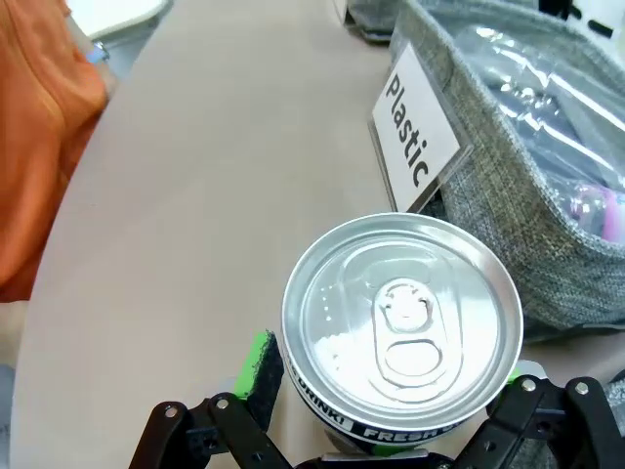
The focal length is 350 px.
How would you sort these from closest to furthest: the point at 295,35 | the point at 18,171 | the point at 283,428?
1. the point at 283,428
2. the point at 18,171
3. the point at 295,35

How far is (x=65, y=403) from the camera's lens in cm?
18.1

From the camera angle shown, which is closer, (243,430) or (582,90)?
(243,430)

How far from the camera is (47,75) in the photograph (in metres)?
0.243

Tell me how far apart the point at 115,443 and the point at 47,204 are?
0.229 metres

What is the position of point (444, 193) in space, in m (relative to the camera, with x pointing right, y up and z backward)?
(0.075, 0.026, -0.190)

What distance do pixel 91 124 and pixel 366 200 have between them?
1.021 feet

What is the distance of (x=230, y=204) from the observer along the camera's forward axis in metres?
0.257

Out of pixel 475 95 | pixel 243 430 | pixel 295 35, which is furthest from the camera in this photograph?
pixel 295 35

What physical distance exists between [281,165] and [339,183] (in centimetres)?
4.9

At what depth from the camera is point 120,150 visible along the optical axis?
0.305 m

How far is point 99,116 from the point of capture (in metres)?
0.339

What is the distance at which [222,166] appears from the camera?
27.9 centimetres

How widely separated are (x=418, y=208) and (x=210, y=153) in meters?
0.178

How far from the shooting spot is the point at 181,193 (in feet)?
0.876

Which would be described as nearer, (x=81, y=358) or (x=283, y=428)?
(x=283, y=428)

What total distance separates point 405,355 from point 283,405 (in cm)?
12.8

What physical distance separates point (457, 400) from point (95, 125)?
0.418 metres

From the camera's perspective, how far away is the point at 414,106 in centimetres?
21.8

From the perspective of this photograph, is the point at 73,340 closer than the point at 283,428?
No

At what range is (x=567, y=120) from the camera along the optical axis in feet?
0.927

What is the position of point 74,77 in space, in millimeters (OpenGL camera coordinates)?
(-258, 176, -294)

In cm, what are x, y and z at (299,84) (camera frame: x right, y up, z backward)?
(-1.4, 15.5, -33.1)
